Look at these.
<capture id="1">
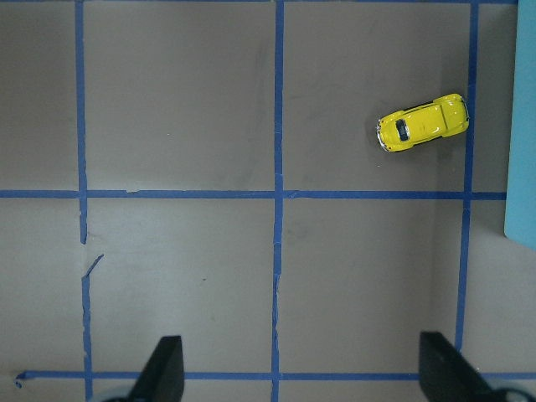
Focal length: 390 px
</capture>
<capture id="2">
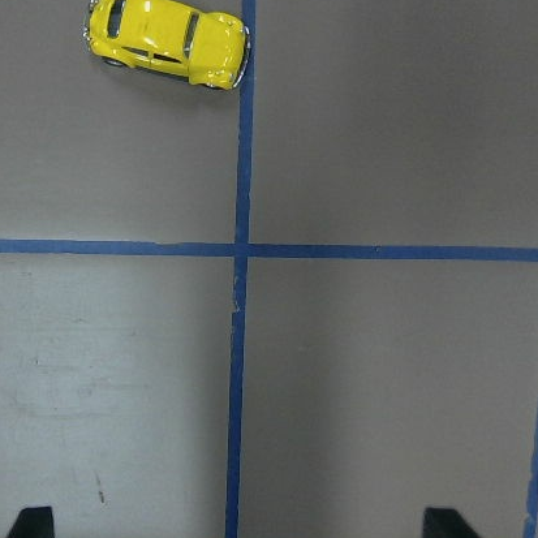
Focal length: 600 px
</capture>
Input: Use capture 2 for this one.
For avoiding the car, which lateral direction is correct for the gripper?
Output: right
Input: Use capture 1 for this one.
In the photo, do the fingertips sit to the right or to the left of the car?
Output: left
